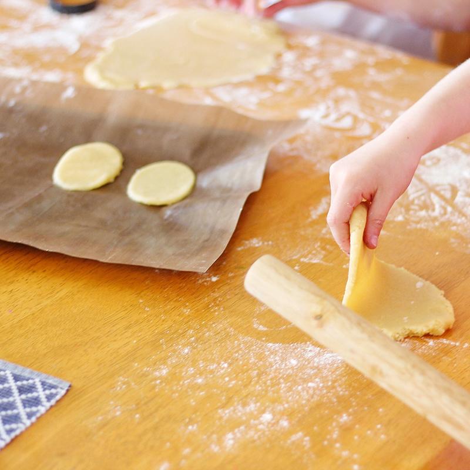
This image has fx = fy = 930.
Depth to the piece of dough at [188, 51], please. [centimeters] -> 106.5
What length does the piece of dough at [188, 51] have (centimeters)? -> 23.0
